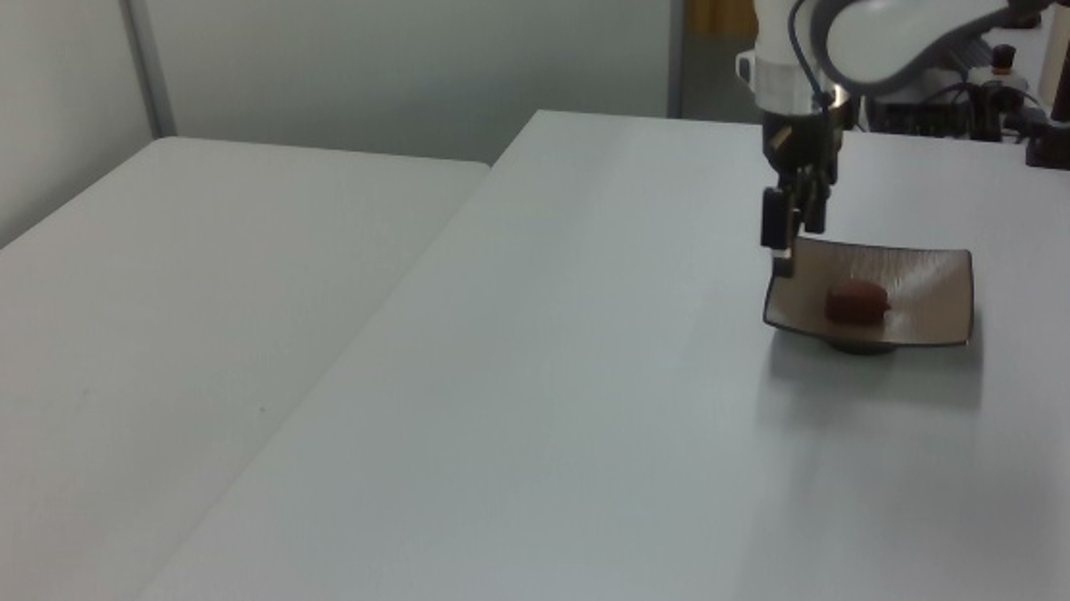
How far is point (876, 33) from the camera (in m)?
0.918
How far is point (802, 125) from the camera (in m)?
1.094
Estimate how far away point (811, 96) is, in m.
1.070
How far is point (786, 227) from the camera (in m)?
1.125
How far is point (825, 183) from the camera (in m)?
1.181
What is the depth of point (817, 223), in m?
1.237
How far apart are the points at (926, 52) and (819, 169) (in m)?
0.244
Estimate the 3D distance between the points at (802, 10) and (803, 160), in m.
0.146
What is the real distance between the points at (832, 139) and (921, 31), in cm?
20.3
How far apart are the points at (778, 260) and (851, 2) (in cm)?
29.9
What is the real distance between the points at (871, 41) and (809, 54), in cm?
12.9
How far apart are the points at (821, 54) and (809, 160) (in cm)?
16.7
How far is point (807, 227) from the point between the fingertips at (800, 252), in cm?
4.4
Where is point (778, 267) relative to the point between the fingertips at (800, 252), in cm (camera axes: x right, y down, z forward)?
-3.3, 2.2, -4.1
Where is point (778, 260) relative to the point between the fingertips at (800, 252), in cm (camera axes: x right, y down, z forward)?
-3.4, 1.5, -4.8
